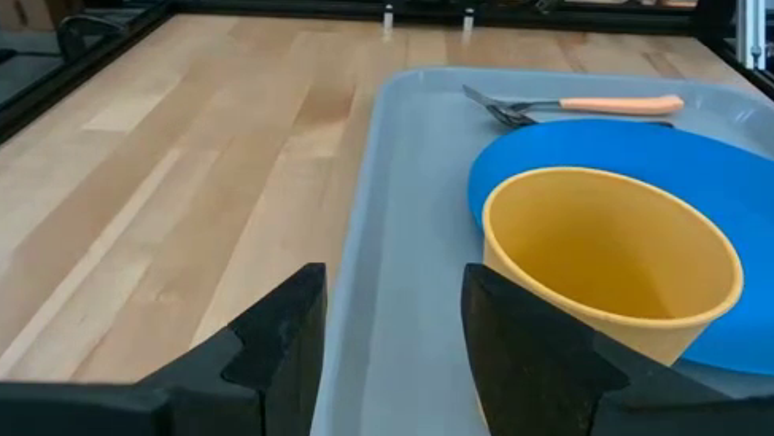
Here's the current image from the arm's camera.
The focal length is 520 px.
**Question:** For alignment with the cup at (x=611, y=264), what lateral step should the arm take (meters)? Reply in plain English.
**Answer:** Roughly 0.098 m to the right for the cup at (x=611, y=264).

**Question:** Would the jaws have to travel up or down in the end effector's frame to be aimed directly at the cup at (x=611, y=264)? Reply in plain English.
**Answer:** To aim directly at the cup at (x=611, y=264), the end effector must shift, in its own frame, down.

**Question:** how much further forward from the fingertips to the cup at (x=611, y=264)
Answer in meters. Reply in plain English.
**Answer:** The cup at (x=611, y=264): 0.091 m.

